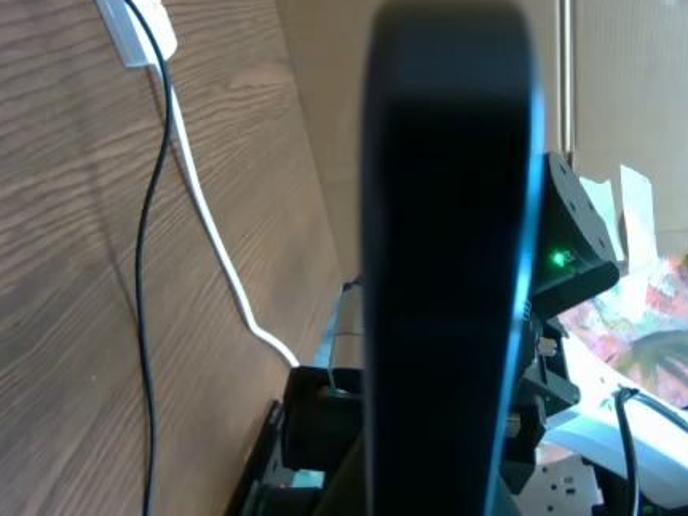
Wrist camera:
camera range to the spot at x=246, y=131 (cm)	68
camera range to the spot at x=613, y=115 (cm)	78
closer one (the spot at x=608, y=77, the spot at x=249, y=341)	spot at x=249, y=341
